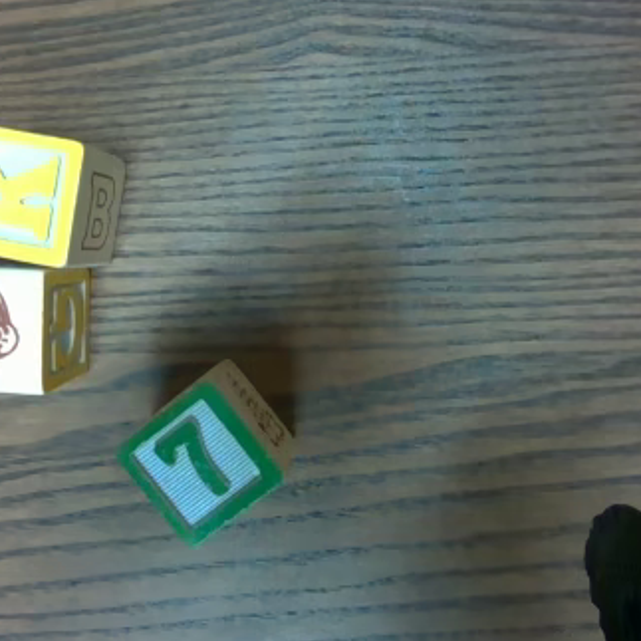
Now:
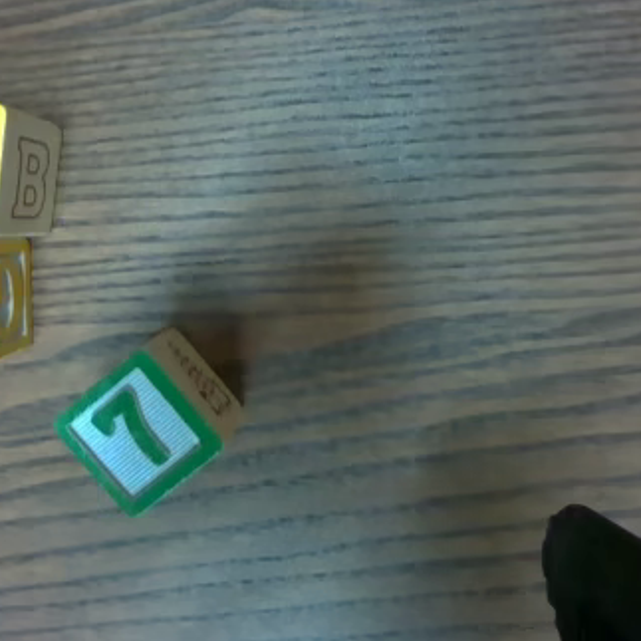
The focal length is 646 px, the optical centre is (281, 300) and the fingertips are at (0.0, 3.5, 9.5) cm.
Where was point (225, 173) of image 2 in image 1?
[283, 210]
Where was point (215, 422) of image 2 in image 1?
[275, 454]
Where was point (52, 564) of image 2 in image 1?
[97, 590]
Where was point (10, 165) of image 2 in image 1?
[84, 200]
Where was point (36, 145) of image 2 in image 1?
[105, 180]
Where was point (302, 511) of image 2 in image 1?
[349, 543]
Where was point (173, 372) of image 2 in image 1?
[235, 403]
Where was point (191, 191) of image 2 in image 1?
[250, 226]
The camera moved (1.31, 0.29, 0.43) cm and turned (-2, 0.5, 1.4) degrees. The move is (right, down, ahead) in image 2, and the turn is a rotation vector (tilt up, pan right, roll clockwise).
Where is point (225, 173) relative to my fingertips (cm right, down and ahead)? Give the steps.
Match in image 1: (283, 210)
Lens distortion: small
Corrected for the turn = (283, 210) rotated by (2, -0.5, -1.4) degrees = (275, 187)
Disparity in x = 275 - 225 = 50 px
Pixels from centre = 275 - 281 = -6 px
Depth = (focal length * move right - pixels from centre * move ahead) / disparity = (646 * 1.31 - (-6) * 0.43) / 50 = (846.26 - (-2.58)) / 50 = 848.84 / 50 = 17.0 cm
Right of the camera = (x - centre x) * depth / focal length = (225 - 281) * 17.0 / 646 = -1.5 cm
Down from the camera = (y - centre y) * depth / focal length = (173 - 300) * 17.0 / 646 = -3.3 cm
Offset = (right, down, depth) - fingertips = (-1.5, -3.3, 17.0) - (0.0, 3.5, 9.5) = (-1.5, -6.8, 7.5) cm
Is that point where the fingertips would close? no
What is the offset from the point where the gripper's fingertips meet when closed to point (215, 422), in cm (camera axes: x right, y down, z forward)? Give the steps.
Match in image 1: (275, 454)
Lens distortion: small
Corrected for the turn = (275, 454) rotated by (2, -0.5, -1.4) degrees = (273, 431)
Disparity in x = 273 - 215 = 58 px
Pixels from centre = 273 - 281 = -8 px
Depth = (focal length * move right - pixels from centre * move ahead) / disparity = (646 * 1.31 - (-8) * 0.43) / 58 = (846.26 - (-3.44)) / 58 = 849.7 / 58 = 14.7 cm
Right of the camera = (x - centre x) * depth / focal length = (215 - 281) * 14.7 / 646 = -1.5 cm
Down from the camera = (y - centre y) * depth / focal length = (422 - 300) * 14.7 / 646 = 2.8 cm
Offset = (right, down, depth) - fingertips = (-1.5, 2.8, 14.7) - (0.0, 3.5, 9.5) = (-1.5, -0.7, 5.2) cm
Is that point where the fingertips would close? no
